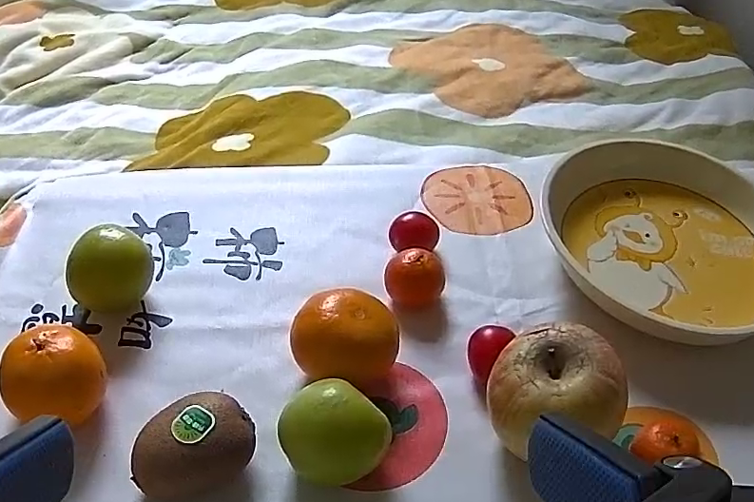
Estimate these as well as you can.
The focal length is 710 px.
What's the grasp width for the kiwi?
46 millimeters
Let me know the length of the kiwi.
64 millimeters
For this image, determine the depth of the kiwi.
327 millimeters
